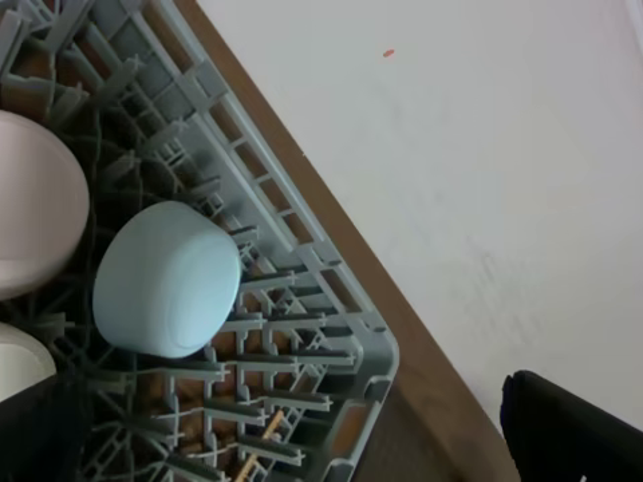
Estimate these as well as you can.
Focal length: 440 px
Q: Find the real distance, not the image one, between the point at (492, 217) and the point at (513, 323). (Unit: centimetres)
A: About 19.1 centimetres apart.
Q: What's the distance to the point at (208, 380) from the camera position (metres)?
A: 0.375 metres from the camera.
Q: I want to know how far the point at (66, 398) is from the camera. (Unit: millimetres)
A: The depth is 88 millimetres.
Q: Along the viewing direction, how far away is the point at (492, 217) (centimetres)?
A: That's 53.0 centimetres.
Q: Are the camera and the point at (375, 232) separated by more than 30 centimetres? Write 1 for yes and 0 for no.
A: 1
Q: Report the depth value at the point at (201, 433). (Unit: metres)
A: It's roughly 0.389 metres from the lens.
